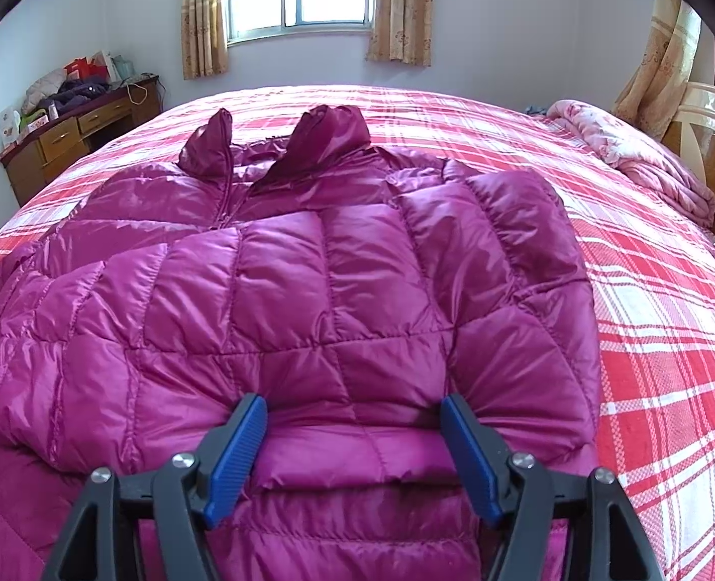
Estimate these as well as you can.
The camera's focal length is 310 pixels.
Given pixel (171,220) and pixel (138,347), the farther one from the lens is pixel (171,220).
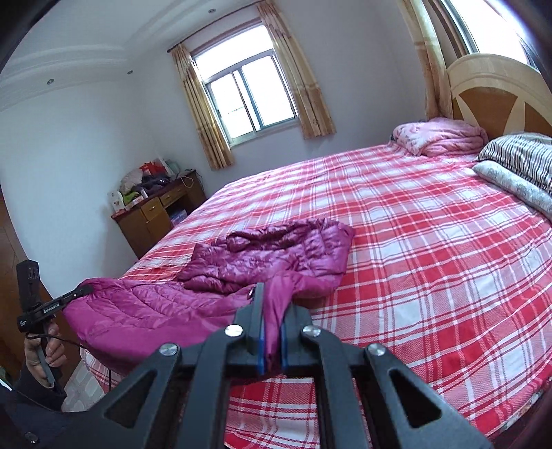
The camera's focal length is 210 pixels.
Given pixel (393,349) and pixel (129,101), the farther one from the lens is pixel (129,101).
